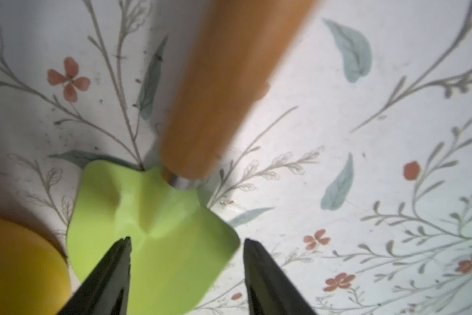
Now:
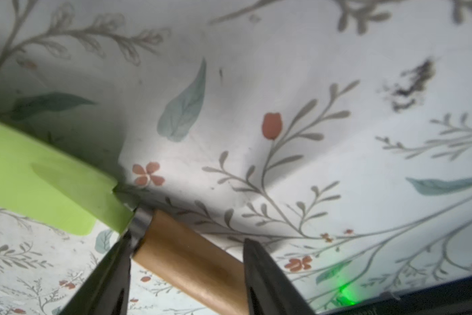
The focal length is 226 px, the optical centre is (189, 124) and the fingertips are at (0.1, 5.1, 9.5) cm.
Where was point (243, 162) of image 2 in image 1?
[394, 203]
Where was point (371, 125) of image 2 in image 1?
out of view
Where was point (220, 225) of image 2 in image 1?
[383, 256]
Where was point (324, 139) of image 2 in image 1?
[459, 163]
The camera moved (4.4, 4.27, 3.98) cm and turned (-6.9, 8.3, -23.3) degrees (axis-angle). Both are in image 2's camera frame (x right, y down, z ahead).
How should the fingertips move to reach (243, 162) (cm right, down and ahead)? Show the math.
Same point in image 1: (394, 203)
Lens distortion: small
Without the rotation = (394, 203) rotated by (6.9, -8.3, 23.3) degrees = (299, 226)
Parallax in y = 226 − 162 = 64 px
Pixels from centre = 226 − 124 = 102 px
Depth = (focal length × move down − pixels from centre × move ahead) ÷ parallax = (226 × 4.27 − 102 × 3.98) ÷ 64 = (965.02 − 405.96) ÷ 64 = 559.06 ÷ 64 = 8.7 cm
Right of the camera = (x − centre x) × depth ÷ focal length = (243 − 189) × 8.7 ÷ 226 = 2.1 cm
Down from the camera = (y − centre y) × depth ÷ focal length = (162 − 124) × 8.7 ÷ 226 = 1.5 cm
From the fingertips = (right, down, depth) − fingertips = (2.1, 1.5, 8.7) − (0.1, 5.1, 9.5) = (2.0, -3.6, -0.8) cm
Is that point where the fingertips would close? no
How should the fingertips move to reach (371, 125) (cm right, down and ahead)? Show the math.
Same point in image 1: out of view, so can't triangulate
Depth ≈ 8.1 cm
Right of the camera = (x − centre x) × depth ÷ focal length = (371 − 189) × 8.1 ÷ 226 = 6.5 cm
Down from the camera = (y − centre y) × depth ÷ focal length = (125 − 124) × 8.1 ÷ 226 = 0.0 cm
From the fingertips = (right, down, depth) − fingertips = (6.5, 0.0, 8.1) − (0.1, 5.1, 9.5) = (6.4, -5.1, -1.4) cm
Is that point where the fingertips would close? no
